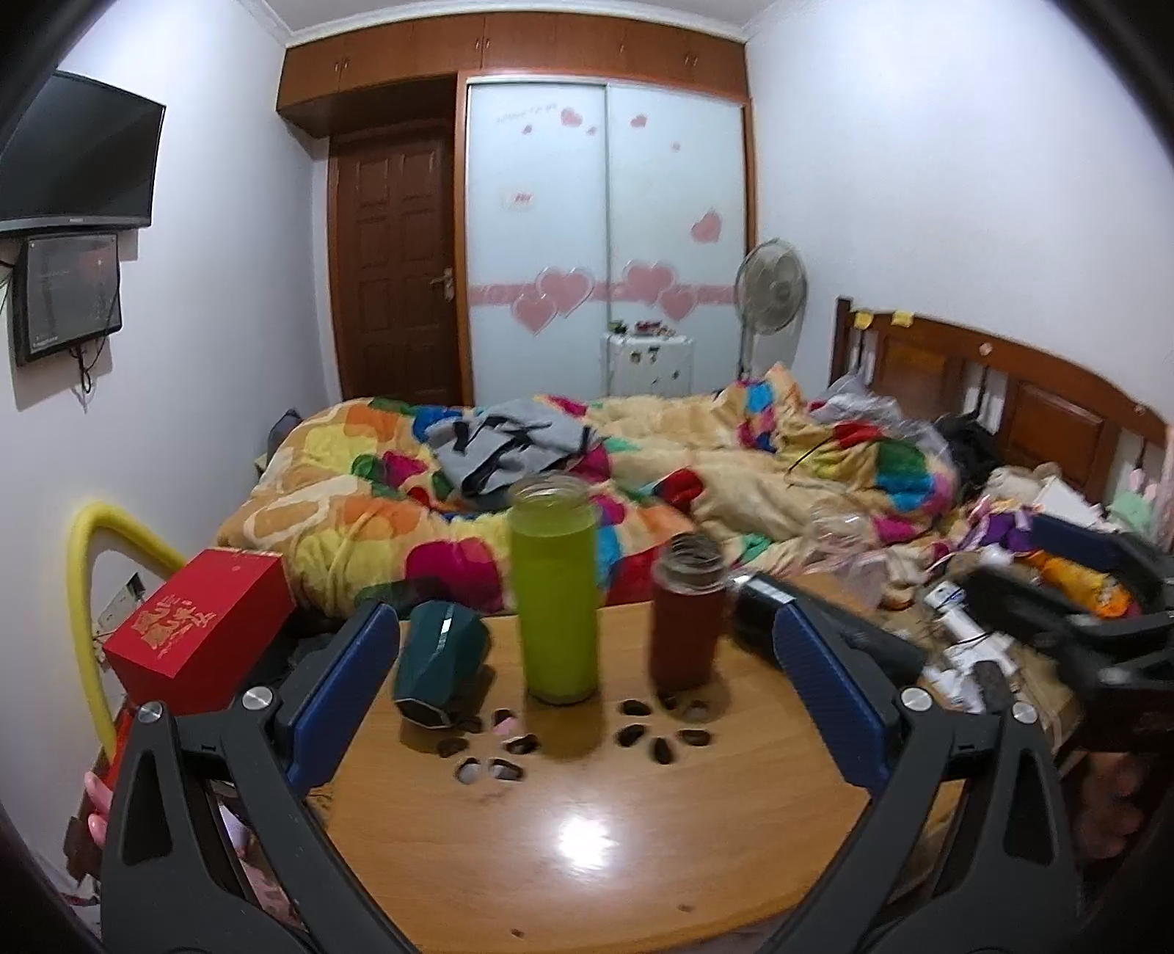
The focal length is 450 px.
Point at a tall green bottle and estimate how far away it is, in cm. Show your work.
Position in the image: (556, 588)
Opposite edges: (514, 593), (599, 587)
Size in pixels = √((599 - 514)² + (593 - 587)²) = 85 px
Physical size ≈ 5.8 cm
Distance = focal length × physical size / size in pixels = 450 × 5.8 / 85 = 30.7 cm
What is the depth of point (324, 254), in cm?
224.9
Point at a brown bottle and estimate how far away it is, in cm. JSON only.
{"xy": [687, 613], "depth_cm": 30.8}
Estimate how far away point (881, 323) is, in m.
1.33
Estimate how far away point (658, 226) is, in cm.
204.3
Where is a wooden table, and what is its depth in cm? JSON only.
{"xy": [588, 830], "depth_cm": 22.4}
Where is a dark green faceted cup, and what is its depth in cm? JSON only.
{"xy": [439, 670], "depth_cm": 29.2}
